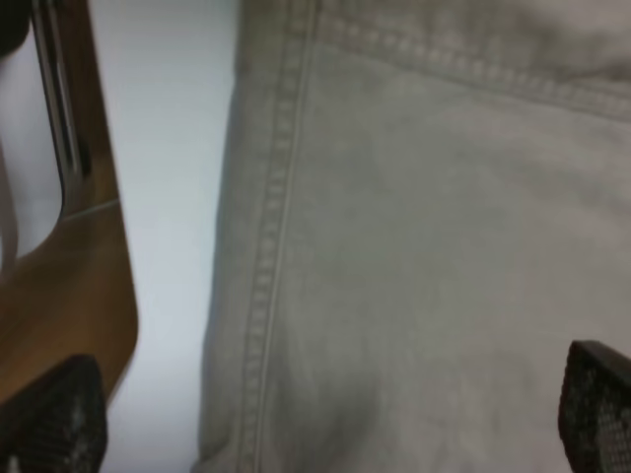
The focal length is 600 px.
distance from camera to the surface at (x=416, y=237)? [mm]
The camera is 237 mm from the surface at (x=416, y=237).
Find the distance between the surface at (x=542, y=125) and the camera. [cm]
Around 23.7 cm.
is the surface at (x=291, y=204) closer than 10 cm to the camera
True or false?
False.
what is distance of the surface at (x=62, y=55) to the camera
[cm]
21.7 cm.
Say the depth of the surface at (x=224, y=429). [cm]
It's 23.9 cm away.
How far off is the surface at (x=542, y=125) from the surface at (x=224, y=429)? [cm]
Roughly 17.3 cm in a straight line.
